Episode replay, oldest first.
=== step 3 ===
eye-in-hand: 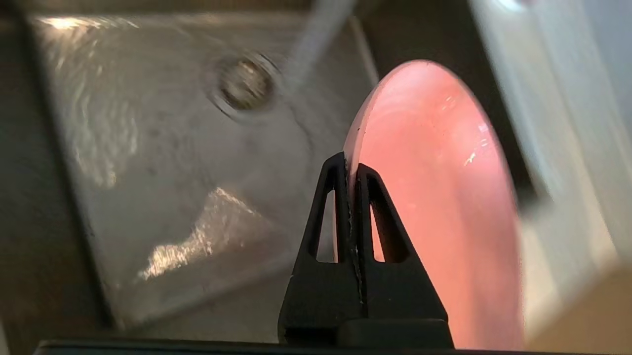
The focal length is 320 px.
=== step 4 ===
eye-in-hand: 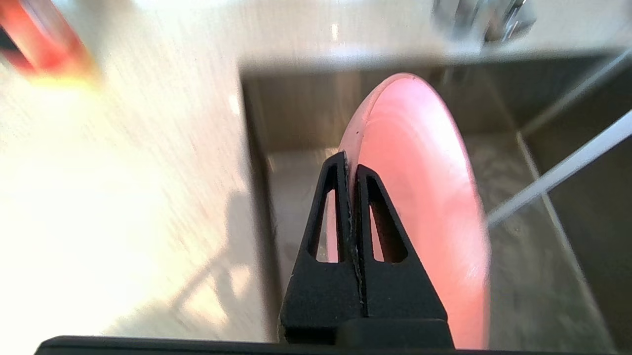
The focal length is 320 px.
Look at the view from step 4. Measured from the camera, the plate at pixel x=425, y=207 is 0.193 meters away.
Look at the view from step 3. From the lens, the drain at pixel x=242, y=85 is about 0.482 meters away.
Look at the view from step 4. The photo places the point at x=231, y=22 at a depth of 0.348 meters.
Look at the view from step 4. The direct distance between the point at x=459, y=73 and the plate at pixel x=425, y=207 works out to 0.289 meters.
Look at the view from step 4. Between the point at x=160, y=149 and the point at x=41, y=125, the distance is 0.097 meters.
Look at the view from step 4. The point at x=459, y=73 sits 0.407 meters from the camera.
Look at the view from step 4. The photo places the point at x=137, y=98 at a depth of 0.292 meters.
